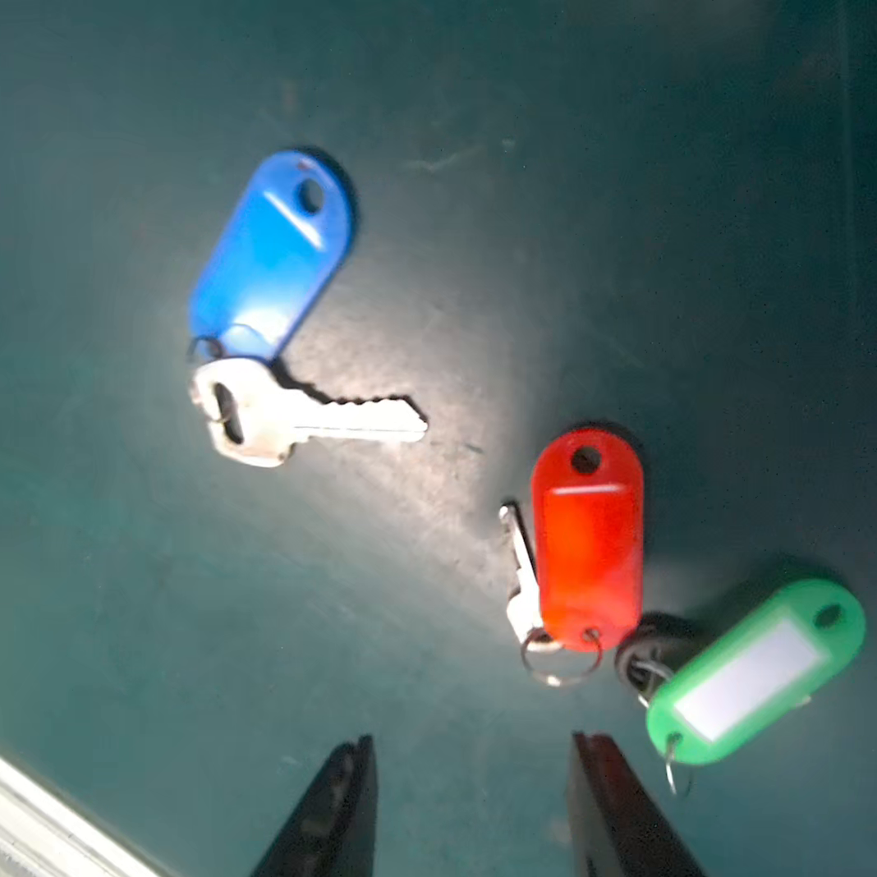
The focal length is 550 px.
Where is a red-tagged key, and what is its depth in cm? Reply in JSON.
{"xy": [590, 546], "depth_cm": 11.5}
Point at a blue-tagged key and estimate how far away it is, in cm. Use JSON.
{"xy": [268, 248], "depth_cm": 11.2}
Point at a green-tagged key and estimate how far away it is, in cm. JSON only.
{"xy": [756, 674], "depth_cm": 11.4}
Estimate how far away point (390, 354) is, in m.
0.116
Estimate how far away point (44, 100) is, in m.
0.116
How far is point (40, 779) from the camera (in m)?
0.211
